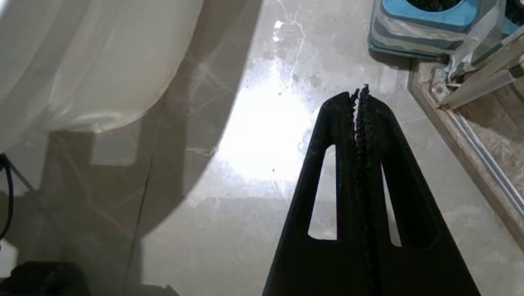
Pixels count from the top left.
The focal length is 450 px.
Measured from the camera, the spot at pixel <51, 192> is 627 mm away.
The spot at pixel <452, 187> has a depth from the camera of 569 mm.
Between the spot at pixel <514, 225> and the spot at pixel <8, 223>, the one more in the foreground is the spot at pixel <514, 225>.
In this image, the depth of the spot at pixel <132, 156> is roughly 616 mm.
